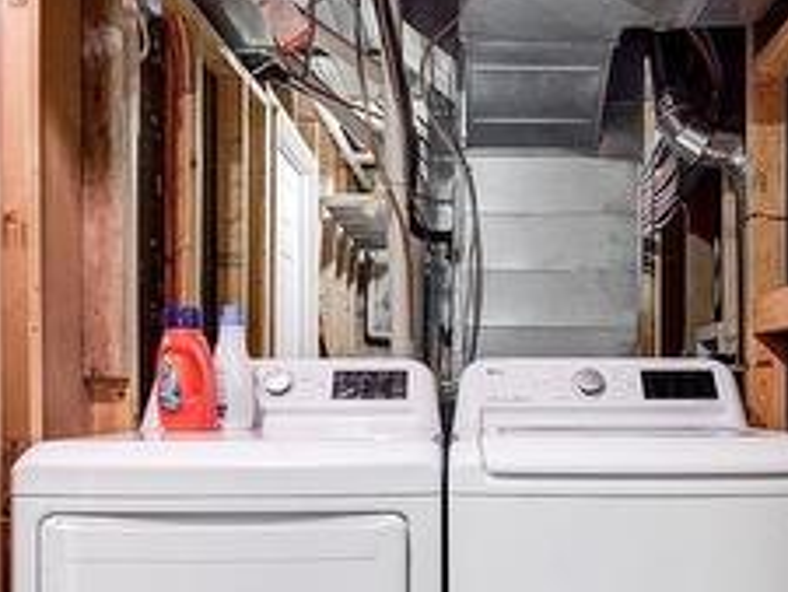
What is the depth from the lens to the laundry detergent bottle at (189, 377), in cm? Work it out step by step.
Opposite edges: (178, 304), (187, 433)
Real size across the line of sight ≈ 23.4 cm
Size in pixels = √((187 - 178)² + (433 - 304)²) = 129 px
Focal length ≈ 1010 px
Depth = focal length × real size / size in pixels = 1010 × 23.4 / 129 = 183.2 cm
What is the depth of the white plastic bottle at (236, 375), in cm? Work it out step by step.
Opposite edges: (226, 303), (240, 434)
Real size across the line of sight ≈ 24.5 cm
Size in pixels = √((240 - 226)² + (434 - 303)²) = 132 px
Depth = focal length × real size / size in pixels = 1010 × 24.5 / 132 = 187.5 cm
